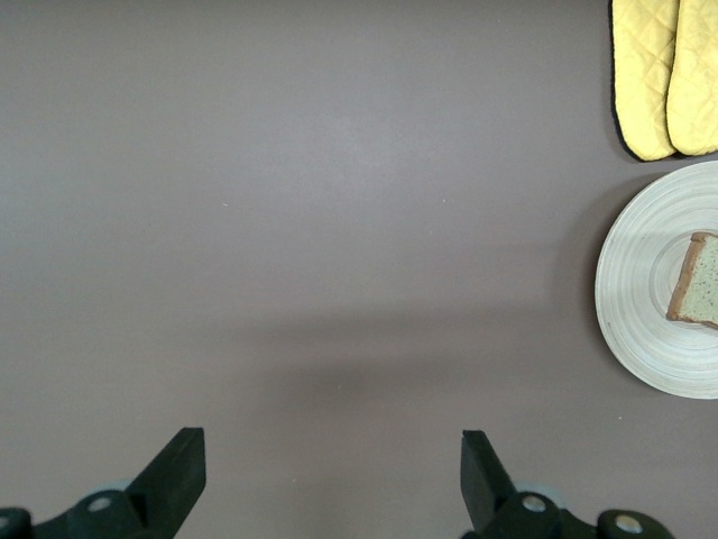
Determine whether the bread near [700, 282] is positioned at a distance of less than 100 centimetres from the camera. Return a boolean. true
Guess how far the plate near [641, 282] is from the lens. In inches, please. 21.6 inches
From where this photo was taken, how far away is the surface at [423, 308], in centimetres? 56.7 centimetres
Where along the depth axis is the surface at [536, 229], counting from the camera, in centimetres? 55.6 centimetres
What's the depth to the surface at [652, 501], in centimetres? 60.2 centimetres
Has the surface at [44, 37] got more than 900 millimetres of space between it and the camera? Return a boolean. false
